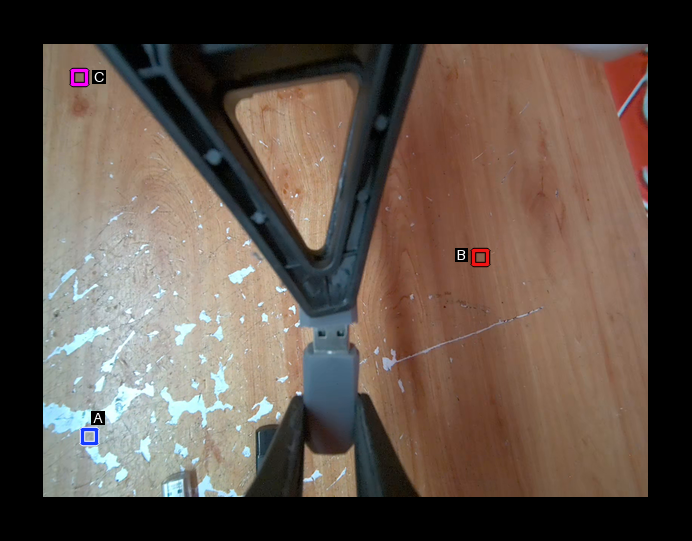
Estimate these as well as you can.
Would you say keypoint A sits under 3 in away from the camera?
No.
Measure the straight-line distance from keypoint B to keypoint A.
13.4 in.
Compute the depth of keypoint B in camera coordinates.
10.4 in.
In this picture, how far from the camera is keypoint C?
7.4 in.
